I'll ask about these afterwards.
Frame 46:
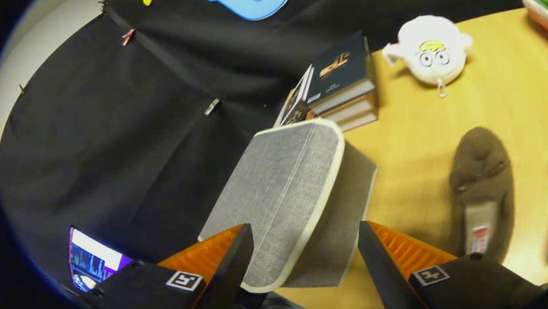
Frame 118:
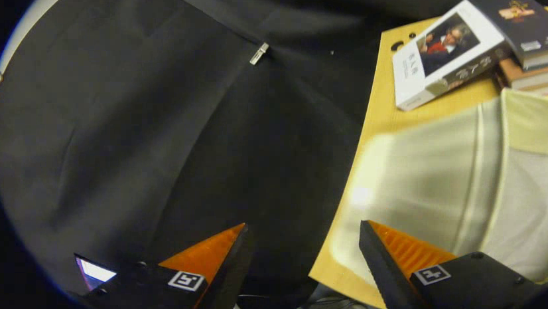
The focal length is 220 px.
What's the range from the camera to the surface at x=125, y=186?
54.8 cm.
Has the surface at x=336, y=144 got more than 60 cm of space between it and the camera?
Yep.
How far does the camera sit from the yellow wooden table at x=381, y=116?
46.6 cm.
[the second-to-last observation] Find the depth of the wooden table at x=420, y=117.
34.1 cm.
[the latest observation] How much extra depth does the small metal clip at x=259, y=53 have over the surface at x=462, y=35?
51.9 cm.
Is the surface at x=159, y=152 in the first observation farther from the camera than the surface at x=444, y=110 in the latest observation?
Yep.
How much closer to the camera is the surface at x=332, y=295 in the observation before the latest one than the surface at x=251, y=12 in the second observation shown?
33.5 cm.
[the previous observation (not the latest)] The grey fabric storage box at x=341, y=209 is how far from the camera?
28.6 cm.
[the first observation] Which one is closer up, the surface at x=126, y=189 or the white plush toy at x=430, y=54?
The white plush toy at x=430, y=54.
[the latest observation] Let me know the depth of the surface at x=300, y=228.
84.2 cm.
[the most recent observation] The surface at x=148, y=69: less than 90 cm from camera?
Yep.
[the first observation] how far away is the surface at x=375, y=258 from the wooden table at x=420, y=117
36.0 cm.
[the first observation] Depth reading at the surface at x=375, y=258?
10.2 cm.
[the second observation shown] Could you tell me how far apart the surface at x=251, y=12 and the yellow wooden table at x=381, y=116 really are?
61.1 cm.
